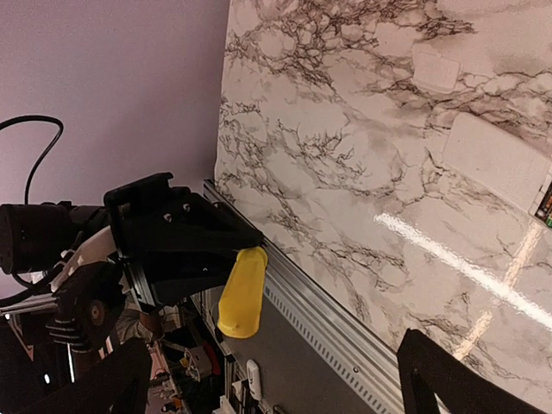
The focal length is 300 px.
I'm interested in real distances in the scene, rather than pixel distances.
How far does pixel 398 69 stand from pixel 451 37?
2.86 inches

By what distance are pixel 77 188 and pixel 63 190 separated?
37 millimetres

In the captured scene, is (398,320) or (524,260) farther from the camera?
(398,320)

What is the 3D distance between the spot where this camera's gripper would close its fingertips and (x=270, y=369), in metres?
0.654

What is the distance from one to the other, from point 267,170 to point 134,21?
466mm

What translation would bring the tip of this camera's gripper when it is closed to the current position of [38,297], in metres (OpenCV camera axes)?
(-0.124, -0.002, 0.025)

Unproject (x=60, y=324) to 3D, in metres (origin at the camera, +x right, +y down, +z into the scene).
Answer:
(-0.104, 0.060, 0.115)

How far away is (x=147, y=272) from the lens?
0.622 ft

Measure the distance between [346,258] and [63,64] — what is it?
2.251ft

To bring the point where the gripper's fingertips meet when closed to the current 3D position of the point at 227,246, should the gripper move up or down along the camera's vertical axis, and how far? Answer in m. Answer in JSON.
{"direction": "up", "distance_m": 0.026}

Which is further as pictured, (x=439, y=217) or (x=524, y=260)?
(x=439, y=217)

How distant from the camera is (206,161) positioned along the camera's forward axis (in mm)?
793

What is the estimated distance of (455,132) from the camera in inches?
9.01

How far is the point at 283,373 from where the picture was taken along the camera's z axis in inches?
23.58

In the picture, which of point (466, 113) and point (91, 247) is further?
point (466, 113)

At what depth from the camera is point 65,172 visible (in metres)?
0.600

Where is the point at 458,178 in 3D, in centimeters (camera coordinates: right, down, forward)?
(18.5, -2.6, 25.0)

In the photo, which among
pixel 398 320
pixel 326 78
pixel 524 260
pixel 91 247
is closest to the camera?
pixel 91 247

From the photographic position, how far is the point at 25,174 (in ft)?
1.771

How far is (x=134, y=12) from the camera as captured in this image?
532mm

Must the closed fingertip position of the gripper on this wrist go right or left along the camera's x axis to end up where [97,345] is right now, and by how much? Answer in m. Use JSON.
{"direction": "left", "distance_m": 0.095}

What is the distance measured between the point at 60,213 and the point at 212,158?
604 mm

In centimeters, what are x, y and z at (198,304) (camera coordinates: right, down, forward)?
(-27.0, 38.0, 107.9)

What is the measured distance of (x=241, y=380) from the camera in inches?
30.86

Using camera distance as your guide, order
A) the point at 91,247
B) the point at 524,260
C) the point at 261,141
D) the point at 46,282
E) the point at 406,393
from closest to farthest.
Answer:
the point at 406,393 < the point at 46,282 < the point at 91,247 < the point at 524,260 < the point at 261,141

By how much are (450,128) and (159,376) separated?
343.5cm

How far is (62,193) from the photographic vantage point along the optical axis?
0.613m
